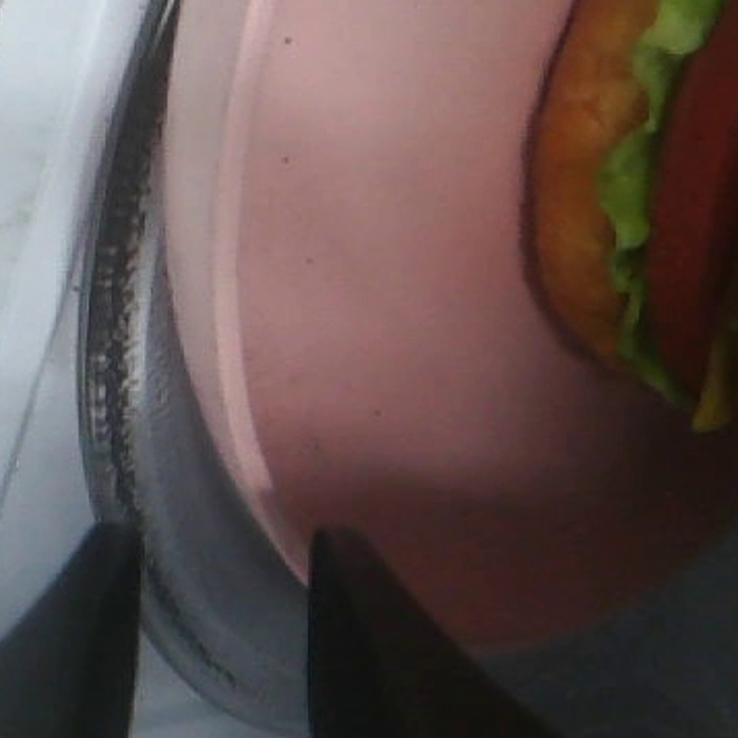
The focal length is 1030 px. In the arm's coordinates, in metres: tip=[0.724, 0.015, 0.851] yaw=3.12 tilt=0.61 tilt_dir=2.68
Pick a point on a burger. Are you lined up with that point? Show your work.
Burger: pixel (701, 189)
Where the gripper would land, going straight down: (56, 382)
Offset right in the image: about 0.085 m
Offset up in the image: about 0.027 m
Image right, in the arm's axes = (cos(yaw), sin(yaw)) = (cos(3.12), sin(3.12)) = (-1.000, 0.022)
Image up, in the arm's axes = (-sin(yaw), cos(yaw)) = (-0.022, -1.000)
Move = offset right * image right + offset up * image up = 0.085 * (-1.000, 0.022) + 0.027 * (-0.022, -1.000) = (-0.086, -0.025) m
New position = tip + move = (0.724, 0.015) + (-0.086, -0.025) = (0.638, -0.010) m
Length of the move = sqrt((-0.086)^2 + (-0.025)^2) = 0.090 m
Lined up (within 0.02 m)? 0.090 >= 0.02, so no
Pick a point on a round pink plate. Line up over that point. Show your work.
Round pink plate: pixel (402, 290)
Where the gripper would land, going straight down: (56, 382)
Offset right in the image: about 0.061 m
Offset up in the image: about 0.000 m
Image right, in the arm's axes = (cos(yaw), sin(yaw)) = (cos(3.12), sin(3.12)) = (-1.000, 0.022)
Image up, in the arm's axes = (-sin(yaw), cos(yaw)) = (-0.022, -1.000)
Move = offset right * image right + offset up * image up = 0.061 * (-1.000, 0.022) + 0.000 * (-0.022, -1.000) = (-0.061, 0.001) m
New position = tip + move = (0.724, 0.015) + (-0.061, 0.001) = (0.663, 0.016) m
Length of the move = sqrt((-0.061)^2 + 0.001^2) = 0.061 m
Lined up to begin with (within 0.02 m)? 0.061 >= 0.02, so no
